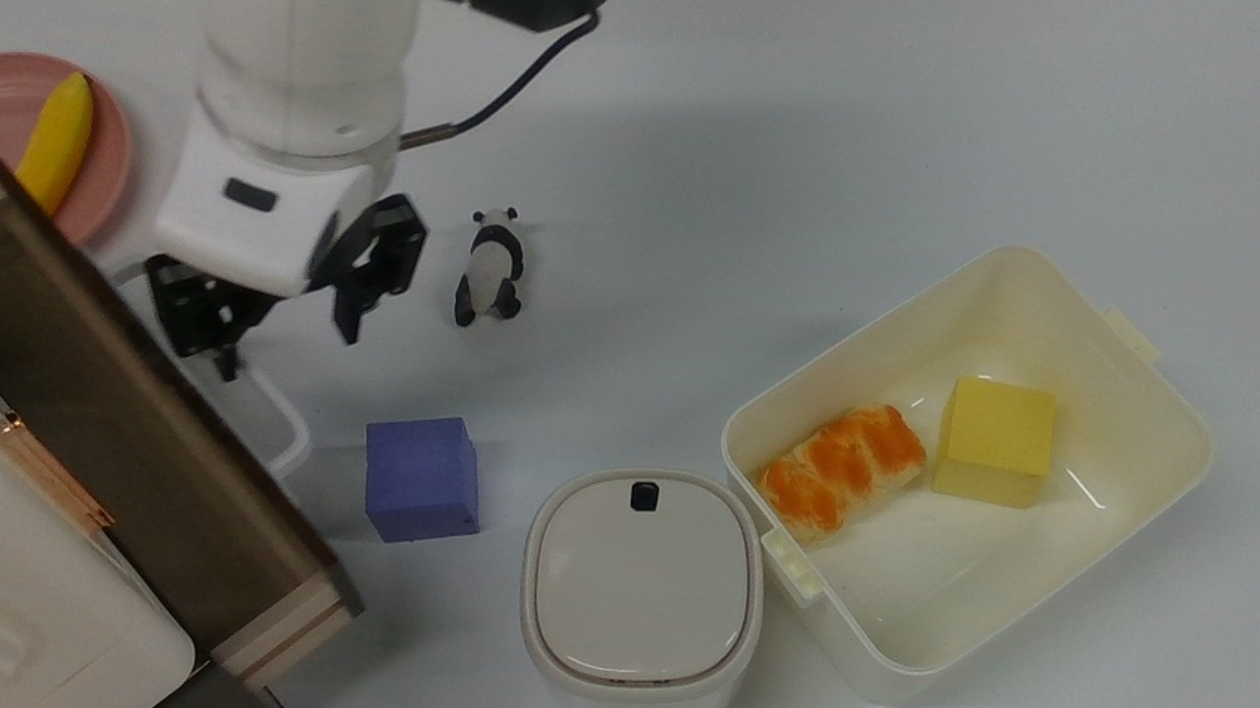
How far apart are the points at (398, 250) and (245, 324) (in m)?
0.09
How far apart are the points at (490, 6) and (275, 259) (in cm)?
15.2
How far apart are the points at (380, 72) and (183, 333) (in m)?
0.22
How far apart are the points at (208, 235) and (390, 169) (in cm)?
9.4
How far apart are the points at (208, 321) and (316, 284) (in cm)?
6.0
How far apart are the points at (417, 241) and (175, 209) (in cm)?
17.7
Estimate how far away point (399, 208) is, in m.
0.71
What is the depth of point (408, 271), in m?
0.74
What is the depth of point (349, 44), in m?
0.51
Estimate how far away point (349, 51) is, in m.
0.51
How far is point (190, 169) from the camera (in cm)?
56.0
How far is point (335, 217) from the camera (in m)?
0.58
